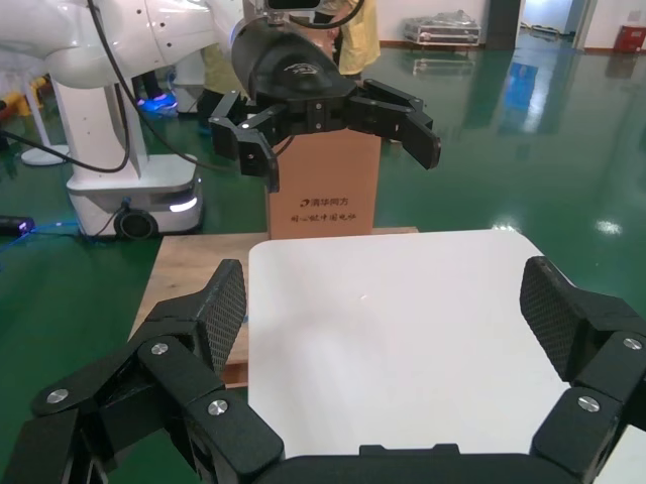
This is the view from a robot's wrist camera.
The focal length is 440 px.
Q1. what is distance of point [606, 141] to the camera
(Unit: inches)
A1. 142.6 inches

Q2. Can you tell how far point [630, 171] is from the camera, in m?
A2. 3.096 metres

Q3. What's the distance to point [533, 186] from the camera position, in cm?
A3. 297.0 centimetres

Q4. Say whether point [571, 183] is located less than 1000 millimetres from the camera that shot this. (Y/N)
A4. N

